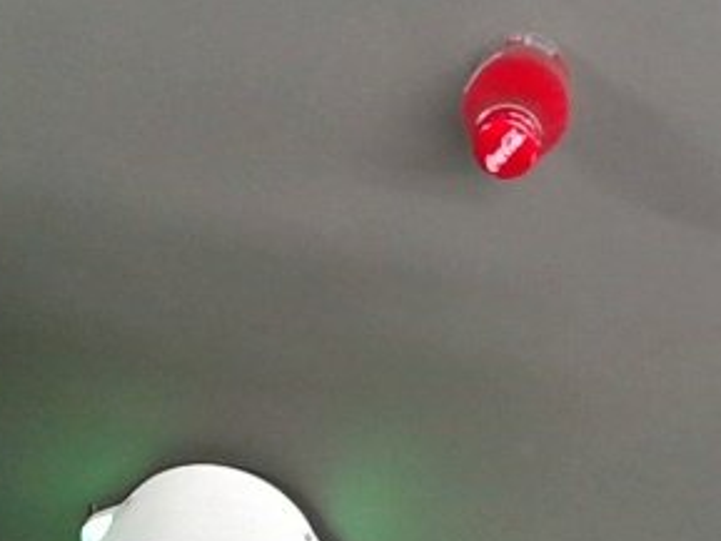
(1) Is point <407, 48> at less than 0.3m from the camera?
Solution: no
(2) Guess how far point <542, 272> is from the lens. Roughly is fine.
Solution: about 0.59m
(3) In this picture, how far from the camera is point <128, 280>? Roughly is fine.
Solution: about 0.64m
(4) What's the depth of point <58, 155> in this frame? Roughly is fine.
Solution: about 0.61m
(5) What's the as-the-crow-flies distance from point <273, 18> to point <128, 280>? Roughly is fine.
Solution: about 0.19m
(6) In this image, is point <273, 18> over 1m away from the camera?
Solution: no
